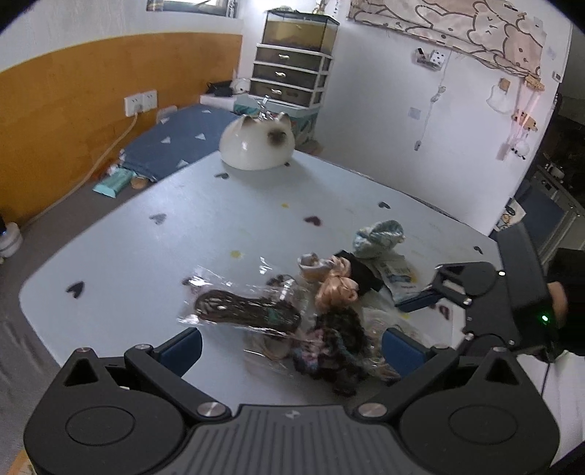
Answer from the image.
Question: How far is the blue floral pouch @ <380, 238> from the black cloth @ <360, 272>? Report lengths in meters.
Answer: 0.07 meters

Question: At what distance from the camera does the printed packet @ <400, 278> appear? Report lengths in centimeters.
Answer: 40 centimeters

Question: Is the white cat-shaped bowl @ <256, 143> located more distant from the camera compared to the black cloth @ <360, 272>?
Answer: Yes

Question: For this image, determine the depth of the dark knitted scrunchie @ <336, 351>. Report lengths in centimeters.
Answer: 25 centimeters

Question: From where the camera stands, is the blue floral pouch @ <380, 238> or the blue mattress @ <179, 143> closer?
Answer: The blue floral pouch

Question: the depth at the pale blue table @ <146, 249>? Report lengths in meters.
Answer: 0.36 meters

